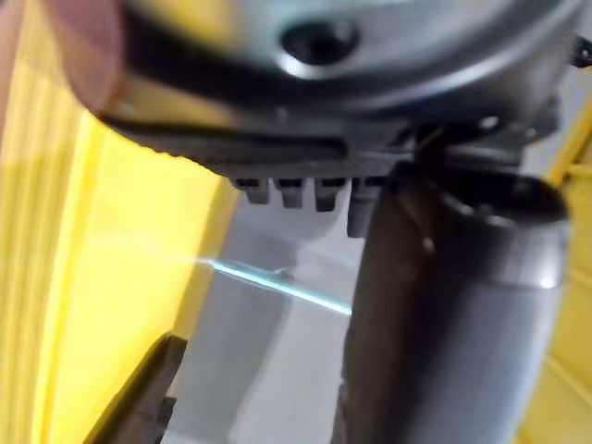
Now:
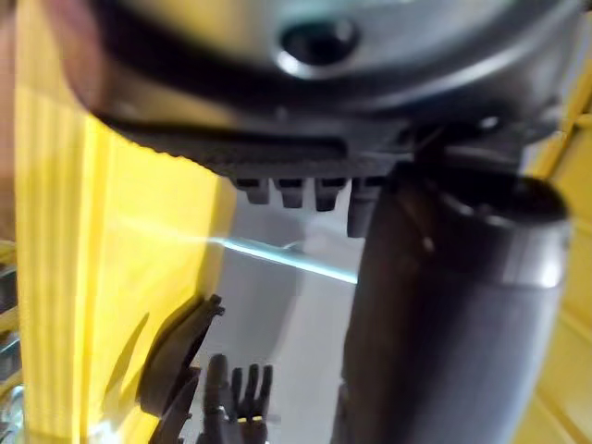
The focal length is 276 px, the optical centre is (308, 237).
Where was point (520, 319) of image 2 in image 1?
on the gripper
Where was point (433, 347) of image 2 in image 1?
on the gripper
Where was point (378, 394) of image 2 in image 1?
on the gripper
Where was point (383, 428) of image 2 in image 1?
on the gripper
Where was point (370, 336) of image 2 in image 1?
on the gripper
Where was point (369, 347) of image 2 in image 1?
on the gripper
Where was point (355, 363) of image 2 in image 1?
on the gripper
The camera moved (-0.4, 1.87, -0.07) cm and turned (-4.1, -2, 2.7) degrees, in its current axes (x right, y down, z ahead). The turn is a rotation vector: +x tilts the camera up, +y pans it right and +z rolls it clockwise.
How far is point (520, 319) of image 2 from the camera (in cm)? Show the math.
Same point in image 1: it moves with the camera, so can't triangulate
Depth by eye ~ 4.6 cm
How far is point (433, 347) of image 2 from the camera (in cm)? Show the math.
Same point in image 1: it moves with the camera, so can't triangulate
Depth by eye ~ 5.3 cm
